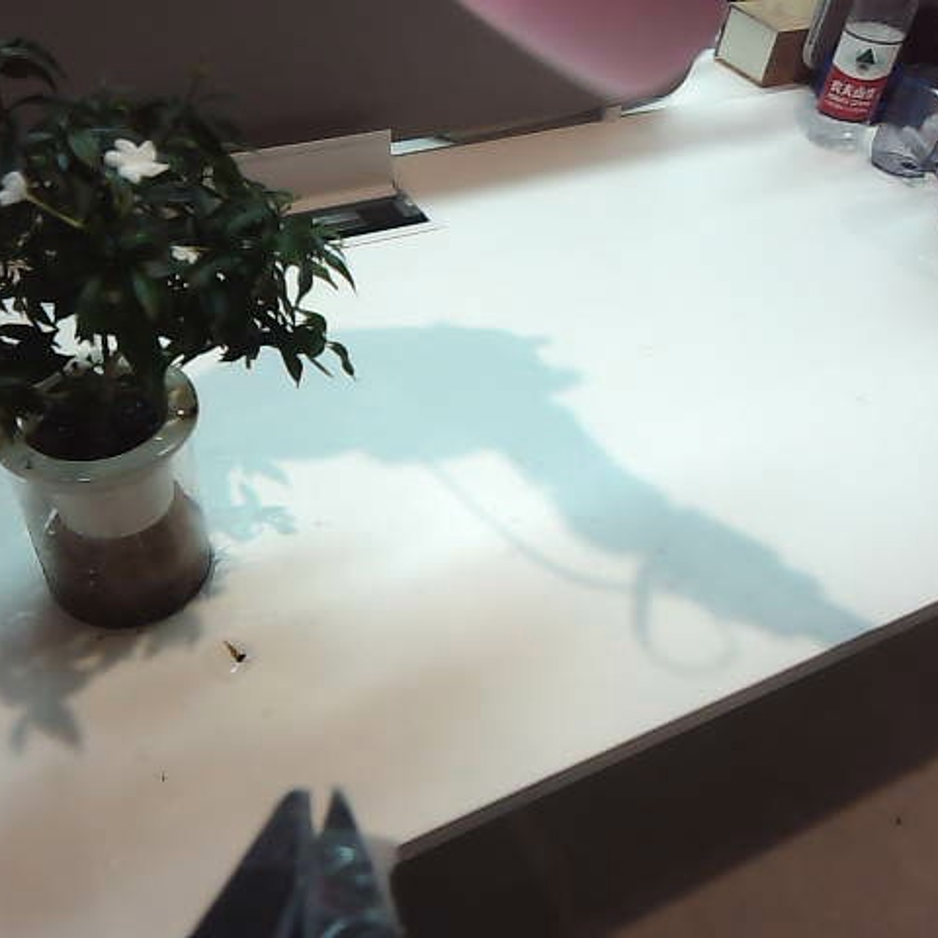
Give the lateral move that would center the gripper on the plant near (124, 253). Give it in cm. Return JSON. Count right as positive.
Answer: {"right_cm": -11}
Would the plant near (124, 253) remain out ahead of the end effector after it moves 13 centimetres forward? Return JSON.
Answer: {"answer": true}
